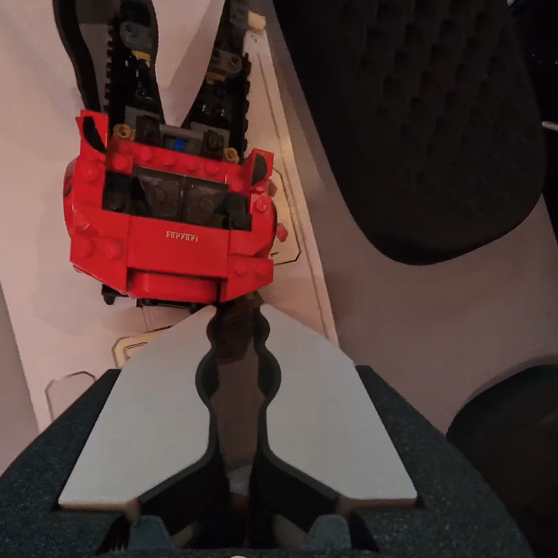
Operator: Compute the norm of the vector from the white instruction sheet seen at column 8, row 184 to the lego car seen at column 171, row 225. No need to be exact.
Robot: about 7 centimetres
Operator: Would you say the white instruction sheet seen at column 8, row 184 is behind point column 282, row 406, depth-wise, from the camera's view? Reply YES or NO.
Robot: YES
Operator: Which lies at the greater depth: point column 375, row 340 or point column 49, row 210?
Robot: point column 375, row 340
